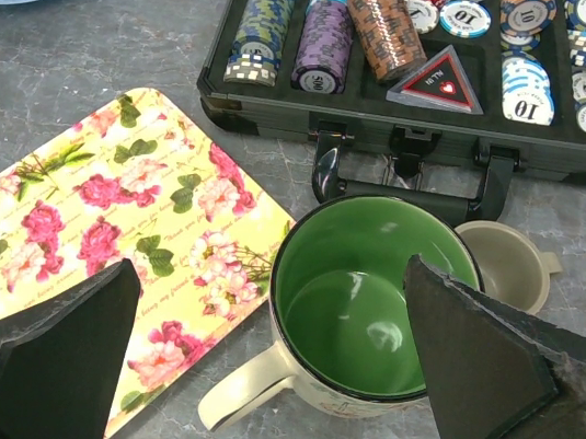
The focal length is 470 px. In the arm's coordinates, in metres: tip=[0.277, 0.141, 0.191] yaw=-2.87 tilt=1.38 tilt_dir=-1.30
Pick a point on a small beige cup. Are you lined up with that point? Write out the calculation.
Small beige cup: at (517, 267)
Spot straight below the gripper: (273, 331)
Gap right in the image ≈ 0.155 m
Gap up in the image ≈ 0.057 m
Image right, in the arm's axes = (cos(yaw), sin(yaw)) = (cos(-2.87), sin(-2.87)) = (-0.963, -0.268)
Image up, in the arm's axes = (-sin(yaw), cos(yaw)) = (0.268, -0.963)
Move = gap right * image right + gap up * image up = 0.155 * (-0.963, -0.268) + 0.057 * (0.268, -0.963) = (-0.134, -0.096) m
Target = tip + move = (0.277, 0.141) + (-0.134, -0.096) = (0.143, 0.045) m
Length of the move = sqrt((-0.134)^2 + (-0.096)^2) = 0.165 m
Lined up (within 0.02 m)? 0.165 >= 0.02, so no
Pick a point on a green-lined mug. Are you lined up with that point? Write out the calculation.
Green-lined mug: at (340, 357)
Spot straight below the gripper: (273, 331)
Gap right in the image ≈ 0.042 m
Gap up in the image ≈ 0.009 m (measured parallel to the ground, though from here the point appears below the landing spot)
Image right, in the arm's axes = (cos(yaw), sin(yaw)) = (cos(-2.87), sin(-2.87)) = (-0.963, -0.268)
Image up, in the arm's axes = (-sin(yaw), cos(yaw)) = (0.268, -0.963)
Move = gap right * image right + gap up * image up = 0.042 * (-0.963, -0.268) + 0.009 * (0.268, -0.963) = (-0.038, -0.020) m
Target = tip + move = (0.277, 0.141) + (-0.038, -0.020) = (0.239, 0.121) m
Length of the move = sqrt((-0.038)^2 + (-0.020)^2) = 0.043 m
Lined up (within 0.02 m)? 0.043 >= 0.02, so no
